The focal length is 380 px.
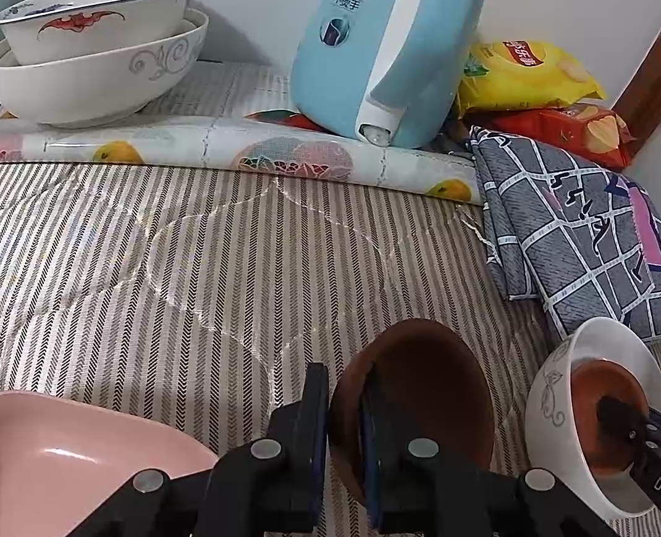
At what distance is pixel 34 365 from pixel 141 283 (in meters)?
0.08

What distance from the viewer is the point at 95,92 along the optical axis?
193 mm

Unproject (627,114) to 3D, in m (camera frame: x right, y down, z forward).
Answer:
(0.455, -0.243, 0.416)

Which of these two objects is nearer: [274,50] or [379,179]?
[379,179]

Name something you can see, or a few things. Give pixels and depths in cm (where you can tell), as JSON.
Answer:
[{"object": "fruit-print mat", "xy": [174, 152], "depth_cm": 23.0}, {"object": "pink plate", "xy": [57, 492], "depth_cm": 10.8}, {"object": "white bowl", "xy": [557, 405], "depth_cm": 14.9}, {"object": "blue kettle", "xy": [396, 29]}, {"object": "dark brown bowl", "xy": [427, 393], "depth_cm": 13.2}]

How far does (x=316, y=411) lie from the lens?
3.58 inches

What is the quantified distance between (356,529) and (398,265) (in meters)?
0.16

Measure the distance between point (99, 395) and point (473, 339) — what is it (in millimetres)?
216

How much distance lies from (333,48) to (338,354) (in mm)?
217

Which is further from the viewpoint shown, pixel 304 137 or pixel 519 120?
pixel 519 120

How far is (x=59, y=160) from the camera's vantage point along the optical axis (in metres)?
0.21

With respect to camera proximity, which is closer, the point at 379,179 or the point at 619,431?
the point at 619,431

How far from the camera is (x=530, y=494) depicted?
0.06 metres

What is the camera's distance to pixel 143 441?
118 millimetres

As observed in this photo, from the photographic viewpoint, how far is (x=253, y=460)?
72 millimetres

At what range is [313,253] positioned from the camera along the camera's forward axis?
23.3cm

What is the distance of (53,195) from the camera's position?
20.5cm

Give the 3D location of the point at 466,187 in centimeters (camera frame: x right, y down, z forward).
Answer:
(10.6, -6.3, 27.9)
